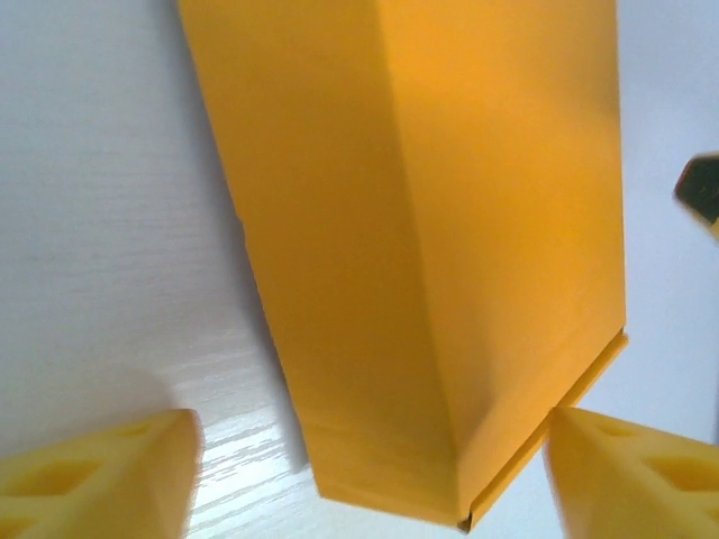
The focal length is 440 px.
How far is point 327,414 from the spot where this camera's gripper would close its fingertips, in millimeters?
10

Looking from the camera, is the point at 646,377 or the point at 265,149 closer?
the point at 265,149

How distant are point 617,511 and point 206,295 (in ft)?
0.280

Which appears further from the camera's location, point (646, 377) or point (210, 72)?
point (646, 377)

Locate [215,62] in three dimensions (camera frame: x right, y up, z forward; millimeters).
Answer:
(-26, 38, 80)

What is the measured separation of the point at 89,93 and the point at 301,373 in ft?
0.224

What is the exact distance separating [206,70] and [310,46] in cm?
2.2

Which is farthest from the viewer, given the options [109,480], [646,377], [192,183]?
[646,377]

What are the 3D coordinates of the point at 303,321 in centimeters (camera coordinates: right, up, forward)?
(-1.1, -1.1, 9.2)

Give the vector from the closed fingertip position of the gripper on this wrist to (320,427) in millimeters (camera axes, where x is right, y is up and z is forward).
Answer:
(-10, -2, 9)

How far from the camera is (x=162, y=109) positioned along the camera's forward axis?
0.284 feet

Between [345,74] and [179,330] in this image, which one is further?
[179,330]

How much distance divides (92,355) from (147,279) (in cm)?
1.7

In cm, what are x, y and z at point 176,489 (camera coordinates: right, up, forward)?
(-3.5, -4.3, 8.5)

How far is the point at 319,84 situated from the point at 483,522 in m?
0.187

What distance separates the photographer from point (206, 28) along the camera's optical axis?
79 millimetres

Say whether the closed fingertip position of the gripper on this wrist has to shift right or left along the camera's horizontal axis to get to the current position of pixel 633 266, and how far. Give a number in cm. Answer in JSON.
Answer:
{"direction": "right", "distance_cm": 16.8}

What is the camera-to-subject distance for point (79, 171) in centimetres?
7.9

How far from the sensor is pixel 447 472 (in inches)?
3.49

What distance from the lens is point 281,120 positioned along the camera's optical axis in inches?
3.02

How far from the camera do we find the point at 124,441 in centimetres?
7.6

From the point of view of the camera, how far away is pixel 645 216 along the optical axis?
0.273 meters

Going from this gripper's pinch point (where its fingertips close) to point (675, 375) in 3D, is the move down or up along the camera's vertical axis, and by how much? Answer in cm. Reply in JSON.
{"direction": "down", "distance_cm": 5.3}

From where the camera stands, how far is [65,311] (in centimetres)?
7.9

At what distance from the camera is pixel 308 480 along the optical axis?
0.120 m

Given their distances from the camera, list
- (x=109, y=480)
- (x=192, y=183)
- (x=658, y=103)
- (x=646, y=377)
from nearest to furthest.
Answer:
1. (x=109, y=480)
2. (x=192, y=183)
3. (x=658, y=103)
4. (x=646, y=377)

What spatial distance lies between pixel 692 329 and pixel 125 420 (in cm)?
44.7
